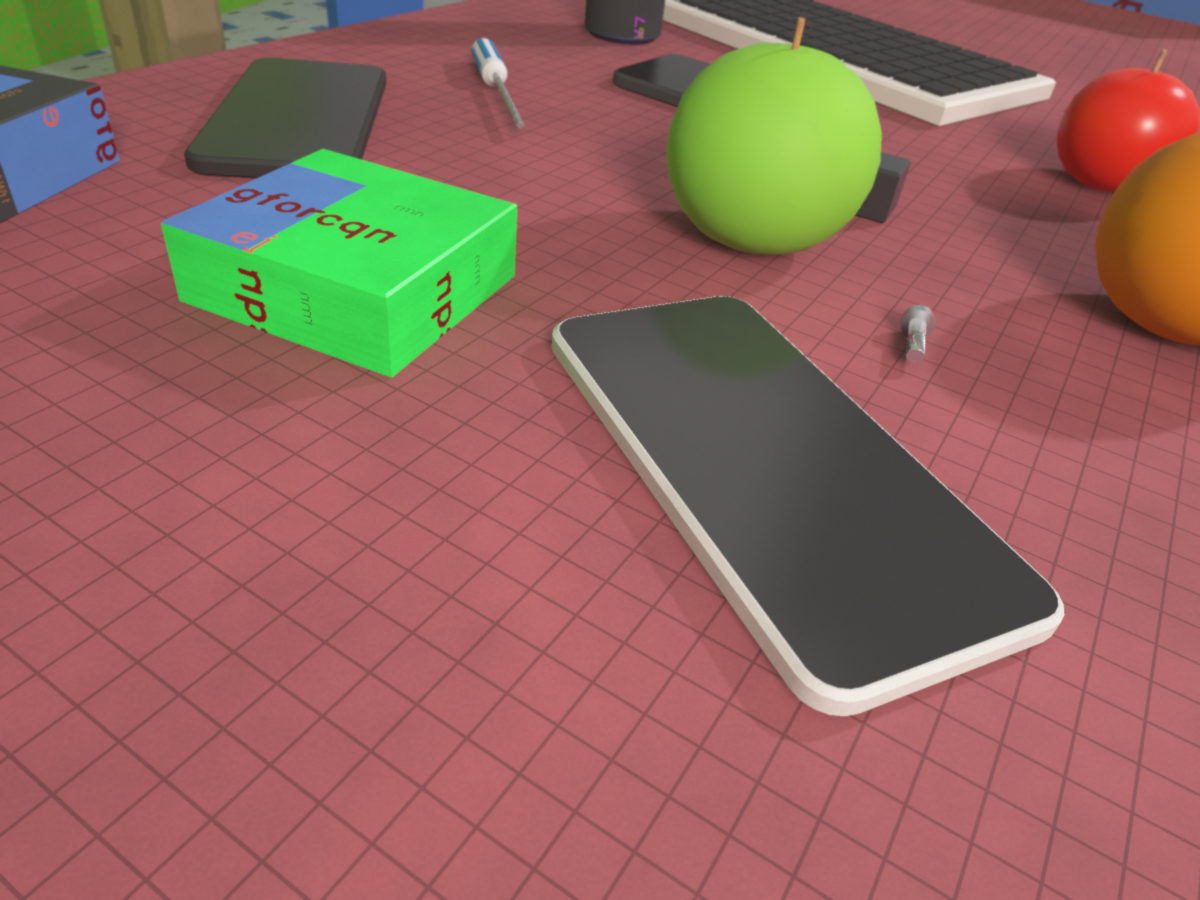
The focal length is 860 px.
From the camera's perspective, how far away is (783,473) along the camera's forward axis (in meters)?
0.226

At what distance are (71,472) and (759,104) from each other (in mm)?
238

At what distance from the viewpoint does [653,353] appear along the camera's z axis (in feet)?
0.871

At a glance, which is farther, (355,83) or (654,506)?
(355,83)

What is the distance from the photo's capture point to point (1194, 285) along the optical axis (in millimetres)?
286

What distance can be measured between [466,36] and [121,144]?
0.257m

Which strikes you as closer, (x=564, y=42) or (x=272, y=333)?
(x=272, y=333)

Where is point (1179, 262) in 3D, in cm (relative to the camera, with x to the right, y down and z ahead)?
(19.4, -6.3, 28.7)

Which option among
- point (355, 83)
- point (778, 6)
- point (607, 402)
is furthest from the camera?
point (778, 6)

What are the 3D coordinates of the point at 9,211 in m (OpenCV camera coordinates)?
(-0.211, -0.085, 0.306)

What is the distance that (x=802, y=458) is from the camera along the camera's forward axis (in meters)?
0.232

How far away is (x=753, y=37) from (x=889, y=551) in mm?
476

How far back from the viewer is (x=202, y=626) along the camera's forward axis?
0.181 m

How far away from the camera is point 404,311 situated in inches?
9.80

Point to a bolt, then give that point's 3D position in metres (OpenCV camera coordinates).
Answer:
(917, 331), at (0.108, -0.040, 0.293)

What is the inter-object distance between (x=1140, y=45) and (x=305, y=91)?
2.324 ft

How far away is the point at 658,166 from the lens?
0.409 metres

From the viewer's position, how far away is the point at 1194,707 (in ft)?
0.624
